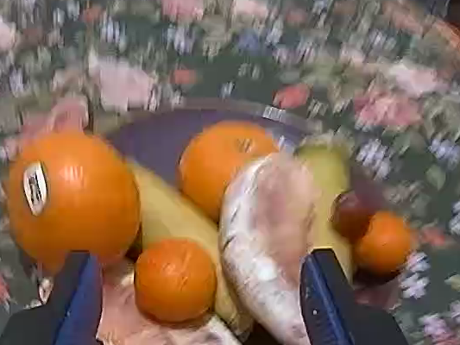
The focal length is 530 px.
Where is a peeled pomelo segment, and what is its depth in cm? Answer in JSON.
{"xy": [272, 197], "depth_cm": 24.7}
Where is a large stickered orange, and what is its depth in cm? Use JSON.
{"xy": [71, 190], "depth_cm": 21.7}
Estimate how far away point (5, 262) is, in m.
0.259
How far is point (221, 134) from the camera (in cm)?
28.9
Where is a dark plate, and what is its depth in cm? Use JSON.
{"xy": [152, 139], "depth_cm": 32.9}
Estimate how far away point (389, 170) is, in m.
0.347
